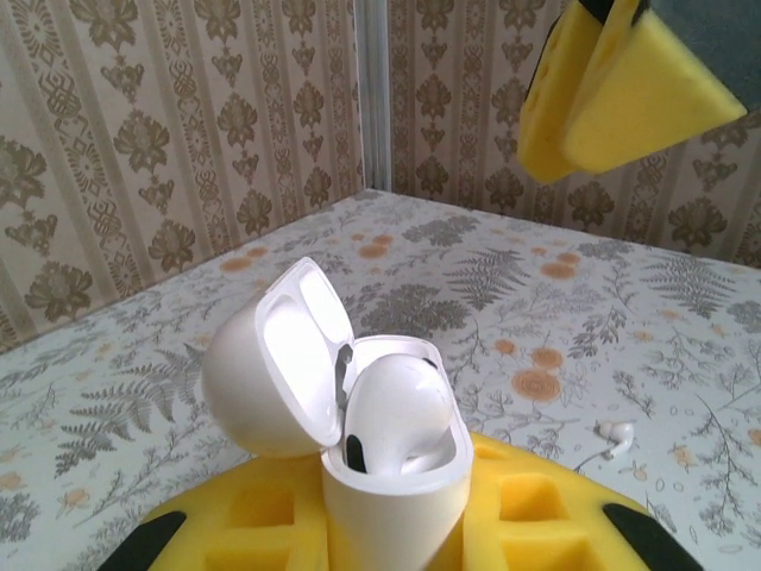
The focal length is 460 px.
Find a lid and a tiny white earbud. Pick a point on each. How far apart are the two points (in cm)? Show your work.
Lid: pixel (297, 332), depth ≈ 6.9 cm
Tiny white earbud: pixel (400, 407), depth ≈ 6.2 cm
Difference across the image ≈ 1.8 cm
Depth difference = 6.9 - 6.2 = 0.7 cm
Straight-line distance = √(difference across the image² + depth difference²) = √(1.8² + 0.7²) = 1.9 cm
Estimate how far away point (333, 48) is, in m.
0.75
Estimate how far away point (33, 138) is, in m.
0.46
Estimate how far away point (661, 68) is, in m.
0.11
